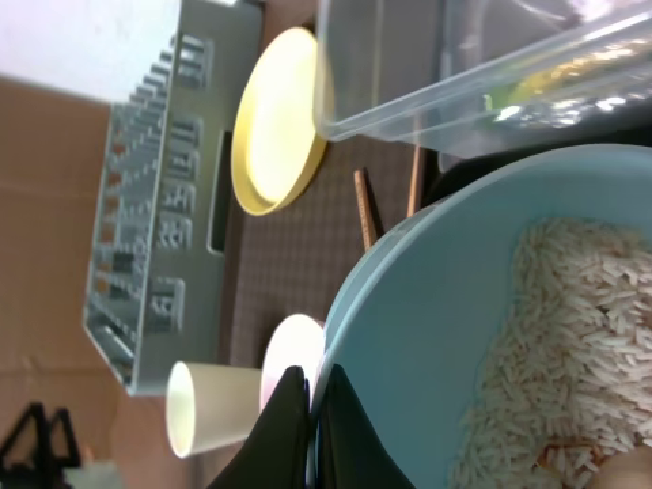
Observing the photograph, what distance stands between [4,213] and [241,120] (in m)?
0.67

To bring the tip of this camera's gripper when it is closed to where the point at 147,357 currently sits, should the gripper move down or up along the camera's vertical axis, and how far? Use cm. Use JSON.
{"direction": "down", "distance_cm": 8.9}

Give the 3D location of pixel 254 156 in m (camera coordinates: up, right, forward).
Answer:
(0.099, -0.080, 0.492)

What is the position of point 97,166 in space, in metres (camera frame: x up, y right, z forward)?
(0.176, -0.515, 0.966)

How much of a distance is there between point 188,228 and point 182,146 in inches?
3.73

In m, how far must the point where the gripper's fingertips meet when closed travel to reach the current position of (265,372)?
0.25

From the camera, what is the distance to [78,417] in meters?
0.96

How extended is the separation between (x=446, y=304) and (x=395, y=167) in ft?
0.63

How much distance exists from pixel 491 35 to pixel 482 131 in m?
0.09

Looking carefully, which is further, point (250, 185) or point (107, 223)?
point (107, 223)

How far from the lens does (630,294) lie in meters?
0.13

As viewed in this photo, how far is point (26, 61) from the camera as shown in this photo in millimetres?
792

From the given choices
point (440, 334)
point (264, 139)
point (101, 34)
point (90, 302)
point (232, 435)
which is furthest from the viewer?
point (90, 302)

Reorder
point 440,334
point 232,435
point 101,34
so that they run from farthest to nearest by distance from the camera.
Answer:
point 101,34 > point 232,435 > point 440,334

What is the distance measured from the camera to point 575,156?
0.341ft

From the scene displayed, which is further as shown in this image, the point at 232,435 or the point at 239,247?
the point at 239,247

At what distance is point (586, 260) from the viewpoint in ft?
0.43

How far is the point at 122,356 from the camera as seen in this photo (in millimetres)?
623

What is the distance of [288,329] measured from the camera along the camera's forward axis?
0.32m

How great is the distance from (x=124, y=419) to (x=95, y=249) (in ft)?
1.20

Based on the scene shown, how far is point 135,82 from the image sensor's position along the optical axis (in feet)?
2.70

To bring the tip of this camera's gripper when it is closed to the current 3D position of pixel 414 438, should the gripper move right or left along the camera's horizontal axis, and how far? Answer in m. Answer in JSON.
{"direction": "right", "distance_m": 0.030}

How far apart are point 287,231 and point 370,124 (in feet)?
0.81

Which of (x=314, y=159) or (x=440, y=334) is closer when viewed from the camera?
(x=440, y=334)

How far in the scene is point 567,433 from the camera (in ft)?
0.44

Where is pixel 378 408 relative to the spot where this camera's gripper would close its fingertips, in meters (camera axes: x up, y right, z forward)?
(-0.011, 0.018, 0.028)

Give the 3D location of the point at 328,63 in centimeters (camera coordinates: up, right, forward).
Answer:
(8.7, 0.1, 21.0)
